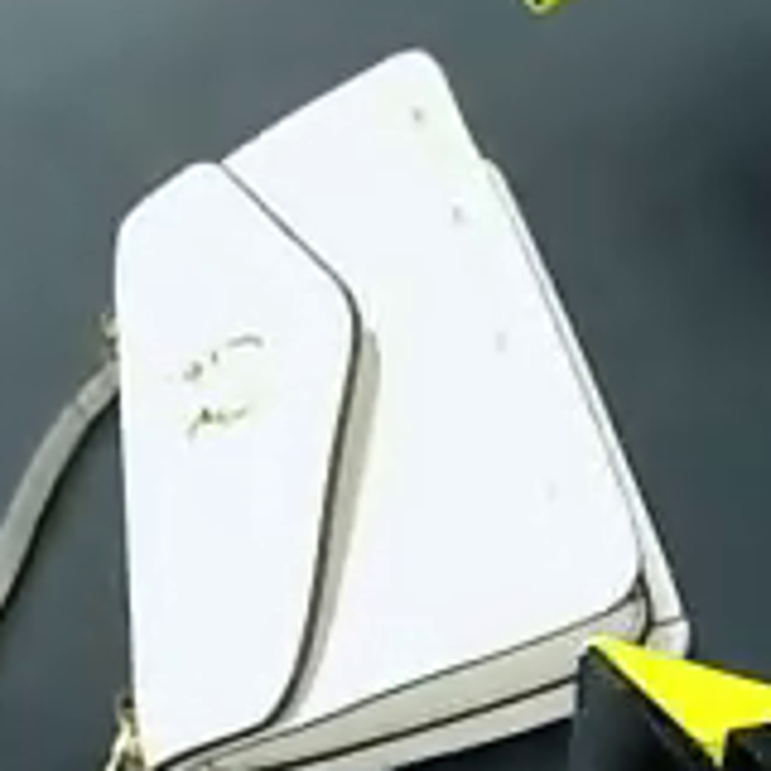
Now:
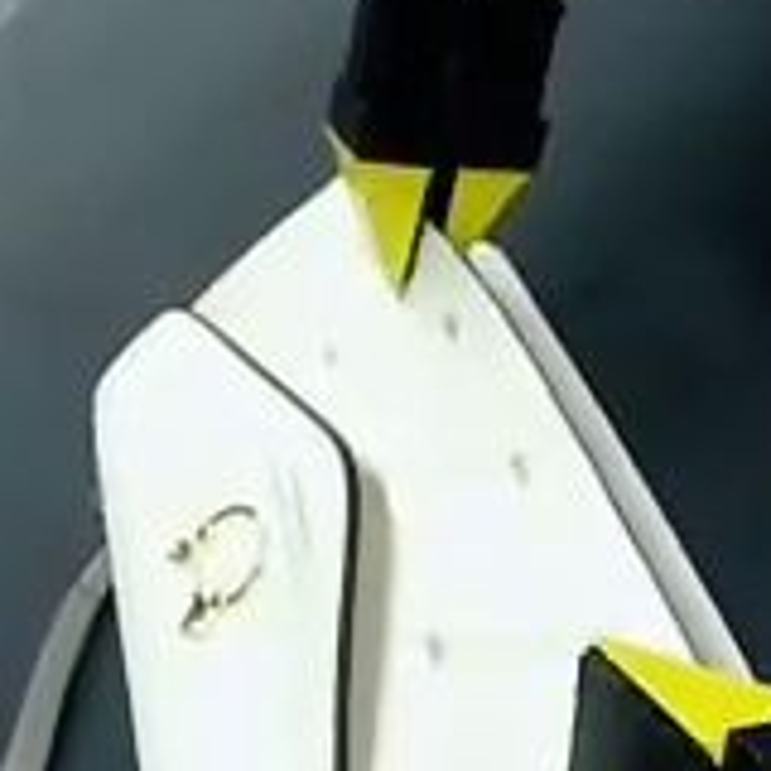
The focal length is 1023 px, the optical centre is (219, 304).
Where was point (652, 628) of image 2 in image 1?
[595, 484]
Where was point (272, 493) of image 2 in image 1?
[281, 331]
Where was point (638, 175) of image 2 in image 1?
[628, 129]
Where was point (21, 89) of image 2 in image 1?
out of view
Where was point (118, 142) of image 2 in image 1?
[148, 15]
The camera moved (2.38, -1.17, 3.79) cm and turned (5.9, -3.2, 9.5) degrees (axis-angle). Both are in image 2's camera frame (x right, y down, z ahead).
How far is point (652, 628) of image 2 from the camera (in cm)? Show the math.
In image 1: (595, 484)
Lens distortion: too large to triangulate
Estimated depth ≈ 16.2 cm
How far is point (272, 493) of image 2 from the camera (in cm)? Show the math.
In image 1: (281, 331)
Lens distortion: small
Without the rotation = (281, 331) rotated by (-5.9, 3.2, -9.5) degrees = (352, 421)
Disparity in x = 352 − 272 = 80 px
Pixels from centre = 352 − 219 = 133 px
Depth = (focal length × move right − pixels from centre × move ahead) / disparity = (1023 × 2.38 − 133 × 3.79) / 80 = (2434.74 − 504.07) / 80 = 1930.67 / 80 = 24.1 cm
